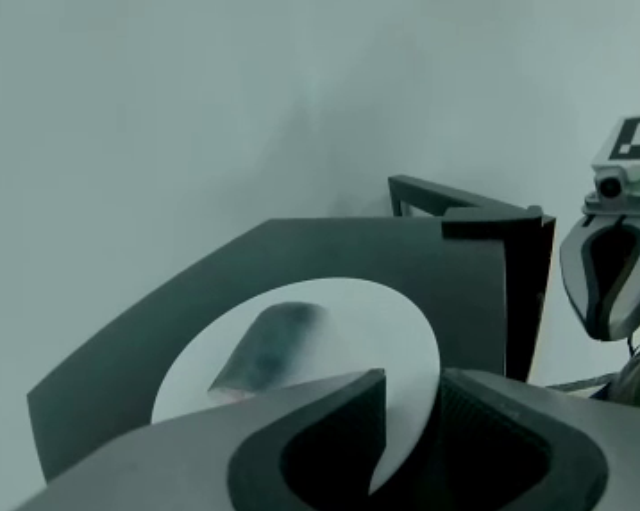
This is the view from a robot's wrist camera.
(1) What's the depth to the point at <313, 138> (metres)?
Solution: About 0.613 m.
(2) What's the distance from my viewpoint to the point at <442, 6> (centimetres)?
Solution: About 39.1 cm.
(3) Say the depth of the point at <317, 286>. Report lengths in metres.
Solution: About 0.165 m.
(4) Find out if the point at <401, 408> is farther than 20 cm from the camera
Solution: No.
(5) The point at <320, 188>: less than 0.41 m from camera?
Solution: No.
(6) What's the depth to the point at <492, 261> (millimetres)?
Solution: About 150 mm.
